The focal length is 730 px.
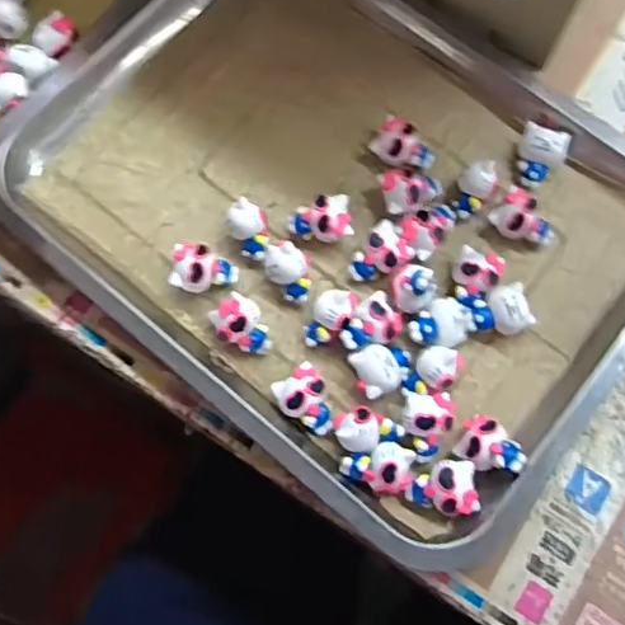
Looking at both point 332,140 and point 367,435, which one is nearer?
point 367,435

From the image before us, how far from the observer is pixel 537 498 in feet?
1.258

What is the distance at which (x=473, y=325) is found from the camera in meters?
0.395

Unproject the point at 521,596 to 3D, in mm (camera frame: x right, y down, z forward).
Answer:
(105, 143, 371)

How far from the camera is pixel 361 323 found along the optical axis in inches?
15.18

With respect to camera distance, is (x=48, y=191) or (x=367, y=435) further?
(x=48, y=191)

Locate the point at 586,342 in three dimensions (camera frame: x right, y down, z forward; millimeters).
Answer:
(150, 16, 397)

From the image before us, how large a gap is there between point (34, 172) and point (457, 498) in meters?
0.294

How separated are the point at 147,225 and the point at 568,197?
0.245 m

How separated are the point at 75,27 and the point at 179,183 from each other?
119 mm

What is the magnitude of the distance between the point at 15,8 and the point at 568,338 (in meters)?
0.381

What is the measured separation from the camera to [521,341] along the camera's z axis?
1.317 ft

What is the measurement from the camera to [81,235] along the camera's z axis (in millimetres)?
410

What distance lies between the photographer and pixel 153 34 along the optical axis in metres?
0.443

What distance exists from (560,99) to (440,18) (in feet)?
0.302

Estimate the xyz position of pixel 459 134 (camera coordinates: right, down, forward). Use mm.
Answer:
(89, -108, 437)

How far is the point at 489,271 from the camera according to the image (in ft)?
1.297

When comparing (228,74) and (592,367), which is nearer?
(592,367)

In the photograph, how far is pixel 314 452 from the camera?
381 millimetres

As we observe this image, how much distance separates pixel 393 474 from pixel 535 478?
2.95 inches

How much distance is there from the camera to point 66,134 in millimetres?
426
